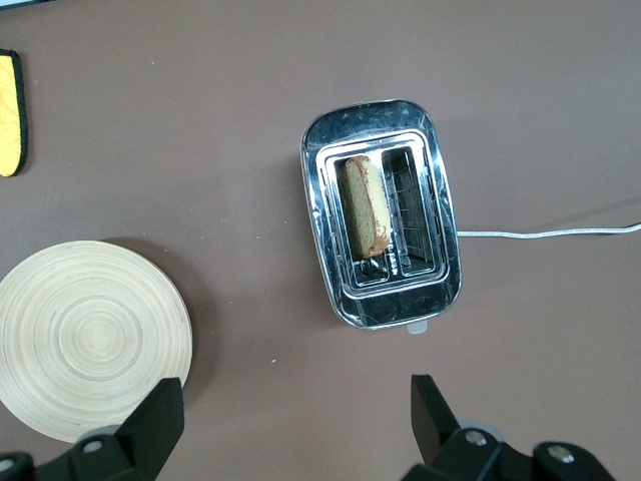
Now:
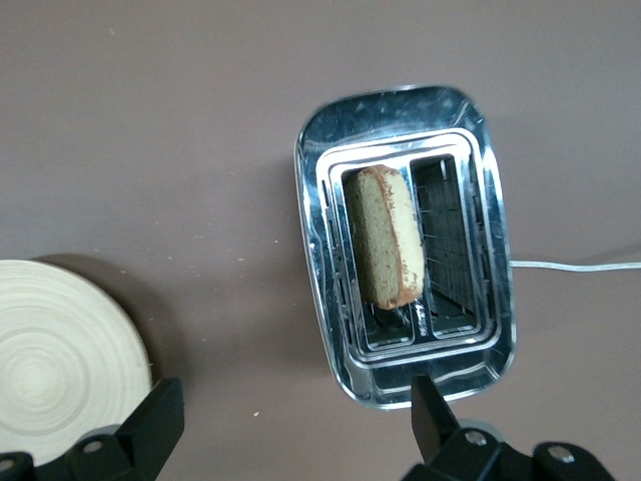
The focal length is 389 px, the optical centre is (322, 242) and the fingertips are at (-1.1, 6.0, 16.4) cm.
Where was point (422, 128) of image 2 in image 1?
[388, 129]
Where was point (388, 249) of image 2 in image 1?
[367, 211]
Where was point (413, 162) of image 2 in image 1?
[385, 154]
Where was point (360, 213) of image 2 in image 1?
[348, 191]
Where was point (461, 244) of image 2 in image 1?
[420, 210]
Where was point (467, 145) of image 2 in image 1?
[420, 140]
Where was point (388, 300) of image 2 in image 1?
[369, 249]
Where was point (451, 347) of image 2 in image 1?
[415, 282]
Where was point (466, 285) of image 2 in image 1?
[425, 240]
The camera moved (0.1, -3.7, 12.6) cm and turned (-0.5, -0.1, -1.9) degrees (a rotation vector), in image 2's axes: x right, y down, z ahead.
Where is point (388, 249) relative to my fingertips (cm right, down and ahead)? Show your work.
Match in image 1: (367, 211)
Lens distortion: small
With the camera's turn undone = (367, 211) rotated by (0.5, 0.1, 1.9) degrees = (369, 209)
Disparity in y = 209 − 249 = -40 px
Pixels from centre = 209 − 242 = -33 px
Depth = (focal length × move down − pixels from centre × move ahead) / disparity = (389 × (-3.7) − (-33) × 12.6) / (-40) = (-1439.3 − (-415.8)) / (-40) = -1023.5 / (-40) = 25.6 cm
Right of the camera = (x − centre x) × depth / focal length = (388 − 322) × 25.6 / 389 = 4.3 cm
Down from the camera = (y − centre y) × depth / focal length = (249 − 242) × 25.6 / 389 = 0.5 cm
Offset = (right, down, depth) − fingertips = (4.3, 0.5, 25.6) − (-1.1, 6.0, 16.4) = (5.4, -5.5, 9.2) cm
Between the fingers? no
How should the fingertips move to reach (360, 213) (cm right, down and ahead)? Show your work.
Match in image 1: (348, 191)
Lens distortion: small
With the camera's turn undone = (348, 191) rotated by (0.5, 0.1, 1.9) degrees = (350, 188)
Disparity in y = 188 − 213 = -25 px
Pixels from centre = 188 − 242 = -54 px
Depth = (focal length × move down − pixels from centre × move ahead) / disparity = (389 × (-3.7) − (-54) × 12.6) / (-25) = (-1439.3 − (-680.4)) / (-25) = -758.9 / (-25) = 30.4 cm
Right of the camera = (x − centre x) × depth / focal length = (360 − 322) × 30.4 / 389 = 3.0 cm
Down from the camera = (y − centre y) × depth / focal length = (213 − 242) × 30.4 / 389 = -2.3 cm
Offset = (right, down, depth) − fingertips = (3.0, -2.3, 30.4) − (-1.1, 6.0, 16.4) = (4.1, -8.3, 14.0) cm
Between the fingers? no
